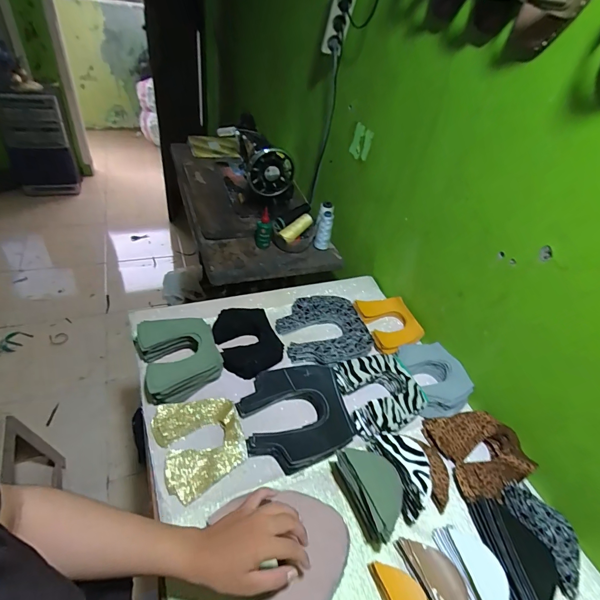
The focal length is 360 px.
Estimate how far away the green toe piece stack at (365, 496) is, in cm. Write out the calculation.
Edges: (340, 450), (388, 541)
Actual size ≈ 15.5 cm
Size in the image = √((388 − 340)² + (541 − 450)²) = 103 px
Depth = focal length × actual size / size in the image = 360 × 15.5 / 103 = 54.2 cm
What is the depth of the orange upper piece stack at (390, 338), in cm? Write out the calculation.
Edges: (363, 300), (392, 353)
Actual size ≈ 14.3 cm
Size in the image = √((392 − 363)² + (353 − 300)²) = 60 px
Depth = focal length × actual size / size in the image = 360 × 14.3 / 60 = 85.8 cm
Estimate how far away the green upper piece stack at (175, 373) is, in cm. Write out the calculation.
Edges: (139, 357), (222, 357)
Actual size ≈ 15.9 cm
Size in the image = 222 − 139 = 83 px
Depth = focal length × actual size / size in the image = 360 × 15.9 / 83 = 69.0 cm
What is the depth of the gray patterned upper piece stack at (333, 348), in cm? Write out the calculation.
Edges: (276, 330), (368, 330)
Actual size ≈ 20.9 cm
Size in the image = 368 − 276 = 92 px
Depth = focal length × actual size / size in the image = 360 × 20.9 / 92 = 81.8 cm
